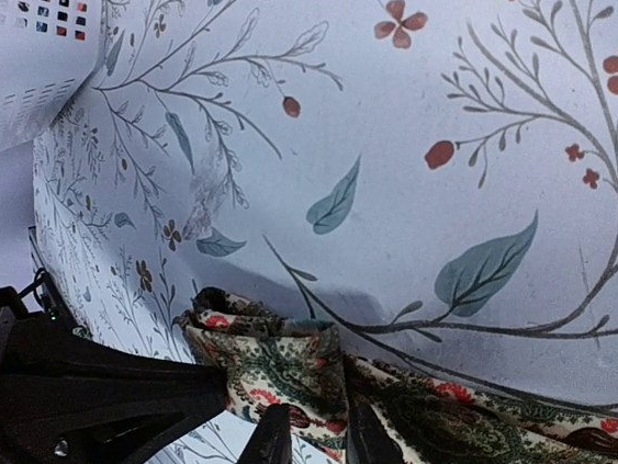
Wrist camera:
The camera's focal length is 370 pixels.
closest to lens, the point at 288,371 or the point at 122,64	point at 288,371
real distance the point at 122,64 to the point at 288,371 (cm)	19.0
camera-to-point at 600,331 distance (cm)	6.5
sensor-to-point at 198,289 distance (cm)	16.1
